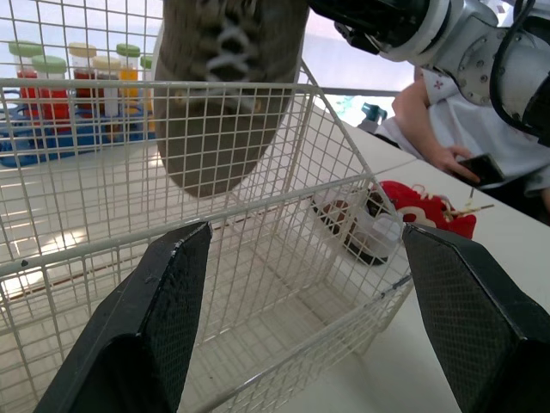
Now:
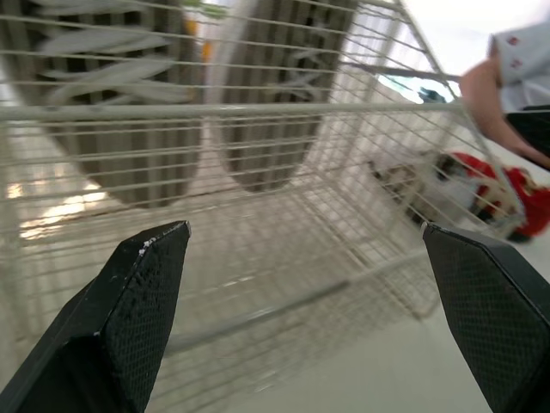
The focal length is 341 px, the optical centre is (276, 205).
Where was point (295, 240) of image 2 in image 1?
[246, 293]
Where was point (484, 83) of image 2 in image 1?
[413, 102]
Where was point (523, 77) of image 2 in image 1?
[446, 95]
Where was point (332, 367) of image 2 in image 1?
out of view
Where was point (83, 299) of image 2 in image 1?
on the gripper
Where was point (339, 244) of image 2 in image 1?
[287, 290]
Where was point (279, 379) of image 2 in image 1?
out of view
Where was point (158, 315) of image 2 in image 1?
on the gripper
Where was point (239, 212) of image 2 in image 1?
hidden
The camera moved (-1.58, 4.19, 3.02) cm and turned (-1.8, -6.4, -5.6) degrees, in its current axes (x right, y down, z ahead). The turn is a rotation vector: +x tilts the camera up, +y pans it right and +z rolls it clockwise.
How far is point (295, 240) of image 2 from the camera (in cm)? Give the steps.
In image 1: (246, 293)
Lens distortion: small
Corrected for the turn = (246, 293) rotated by (1.8, 6.4, 5.6) degrees = (276, 280)
Disparity in y = 280 - 240 = 40 px
Pixels from centre = 280 - 205 = 75 px
Depth = (focal length * move down - pixels from centre * move ahead) / disparity = (341 * 4.19 - 75 * 3.02) / 40 = (1428.79 - 226.5) / 40 = 1202.29 / 40 = 30.1 cm
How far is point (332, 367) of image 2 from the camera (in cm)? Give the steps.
In image 1: out of view, so can't triangulate
Depth by eye: about 20.6 cm
